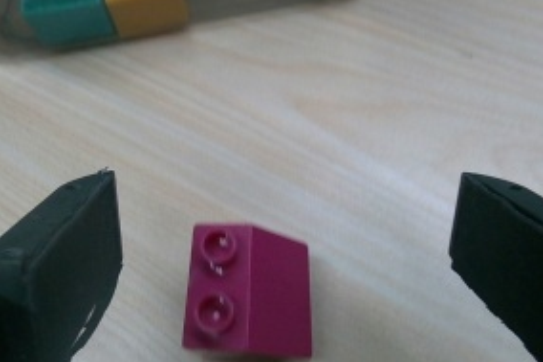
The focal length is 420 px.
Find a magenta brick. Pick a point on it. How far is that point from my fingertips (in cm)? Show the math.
Where the fingertips would meet: at (282, 188), depth ≈ 11.2 cm
Magenta brick: at (251, 292), depth ≈ 10.3 cm
Ahead = object depth - fingertip depth = 10.3 - 11.2 = -0.9 cm
Right of the fingertips ≈ -0.8 cm
Down from the fingertips ≈ 2.5 cm
Distance = √(ahead² + right² + down²) = √((-0.9)² + (-0.8)² + 2.5²) = 2.8 cm
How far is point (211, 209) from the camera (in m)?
0.147
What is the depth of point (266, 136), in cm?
16.1
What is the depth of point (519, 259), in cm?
7.5
